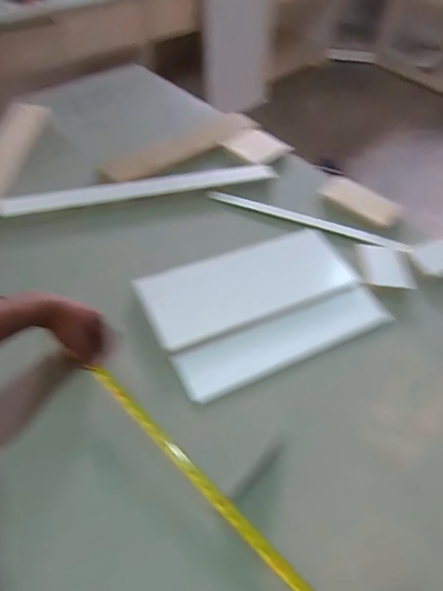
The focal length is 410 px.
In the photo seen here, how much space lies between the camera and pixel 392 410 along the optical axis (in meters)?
0.664

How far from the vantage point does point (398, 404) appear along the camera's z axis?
66.8 cm

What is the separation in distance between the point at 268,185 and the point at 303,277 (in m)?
0.273

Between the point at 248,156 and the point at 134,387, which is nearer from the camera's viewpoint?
the point at 134,387

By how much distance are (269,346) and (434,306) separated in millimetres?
310

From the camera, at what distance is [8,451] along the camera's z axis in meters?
0.576

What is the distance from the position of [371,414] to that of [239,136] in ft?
2.654

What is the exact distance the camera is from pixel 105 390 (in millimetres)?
618

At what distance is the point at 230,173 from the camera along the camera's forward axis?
101.4 centimetres

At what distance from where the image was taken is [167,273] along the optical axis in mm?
780

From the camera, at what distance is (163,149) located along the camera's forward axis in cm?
98.1

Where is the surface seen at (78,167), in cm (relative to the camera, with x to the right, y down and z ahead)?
(-36.1, -32.4, 104.5)

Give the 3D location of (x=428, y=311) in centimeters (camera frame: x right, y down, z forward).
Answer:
(37.0, 2.9, 74.0)

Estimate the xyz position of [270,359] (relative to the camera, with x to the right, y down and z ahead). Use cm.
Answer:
(8.2, 10.7, 68.9)

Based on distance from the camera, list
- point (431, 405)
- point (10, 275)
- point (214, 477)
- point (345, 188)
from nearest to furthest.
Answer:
1. point (214, 477)
2. point (431, 405)
3. point (10, 275)
4. point (345, 188)

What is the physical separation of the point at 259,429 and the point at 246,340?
145 mm

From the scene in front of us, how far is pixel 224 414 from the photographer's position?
2.063ft

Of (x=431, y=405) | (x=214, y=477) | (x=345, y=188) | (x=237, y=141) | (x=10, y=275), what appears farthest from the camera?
(x=237, y=141)

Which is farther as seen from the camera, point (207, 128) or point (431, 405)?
point (207, 128)

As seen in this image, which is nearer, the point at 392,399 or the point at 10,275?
the point at 392,399

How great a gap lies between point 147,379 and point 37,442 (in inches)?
6.86

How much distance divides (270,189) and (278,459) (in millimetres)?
668

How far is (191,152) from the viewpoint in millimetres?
1058
